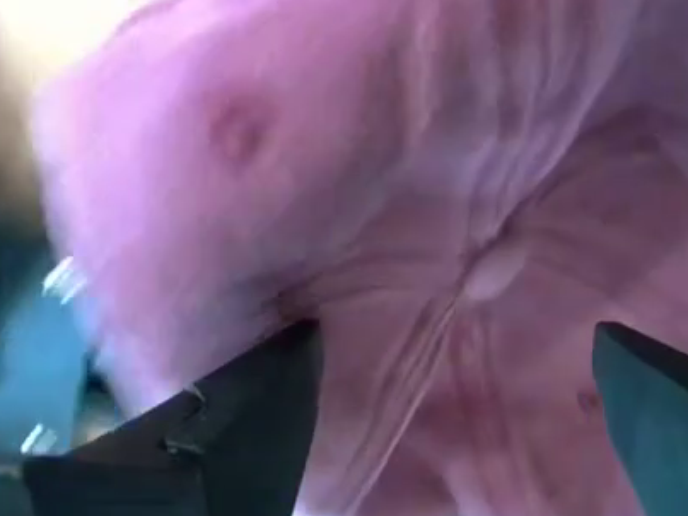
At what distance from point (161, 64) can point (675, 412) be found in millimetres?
94

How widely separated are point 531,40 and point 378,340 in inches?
2.62

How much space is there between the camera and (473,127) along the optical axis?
0.334 ft

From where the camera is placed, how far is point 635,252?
143mm

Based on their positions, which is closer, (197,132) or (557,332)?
(197,132)

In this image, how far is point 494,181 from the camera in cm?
11.2

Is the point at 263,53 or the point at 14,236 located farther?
the point at 14,236

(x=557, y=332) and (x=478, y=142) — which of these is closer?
(x=478, y=142)

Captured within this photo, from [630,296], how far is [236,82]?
11.9 cm

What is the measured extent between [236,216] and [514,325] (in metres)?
0.088

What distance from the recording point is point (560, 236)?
141 millimetres

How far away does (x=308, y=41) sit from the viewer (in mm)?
87

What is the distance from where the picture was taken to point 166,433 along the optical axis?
65mm

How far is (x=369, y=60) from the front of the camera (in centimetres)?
8.8

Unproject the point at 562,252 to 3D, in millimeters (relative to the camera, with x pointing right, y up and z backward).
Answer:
(59, 2, -142)

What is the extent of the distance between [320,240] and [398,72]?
3.2 centimetres

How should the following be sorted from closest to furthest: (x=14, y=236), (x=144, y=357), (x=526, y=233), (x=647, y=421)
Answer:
(x=647, y=421) < (x=144, y=357) < (x=526, y=233) < (x=14, y=236)

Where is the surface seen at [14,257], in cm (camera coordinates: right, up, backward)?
(-10.8, 0.0, -19.8)

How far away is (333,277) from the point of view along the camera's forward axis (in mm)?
109

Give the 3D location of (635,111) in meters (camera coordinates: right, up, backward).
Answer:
(0.074, 0.037, -0.131)

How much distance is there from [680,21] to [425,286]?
0.084 m

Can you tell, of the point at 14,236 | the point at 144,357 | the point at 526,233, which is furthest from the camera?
the point at 14,236

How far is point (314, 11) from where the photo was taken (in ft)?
0.284
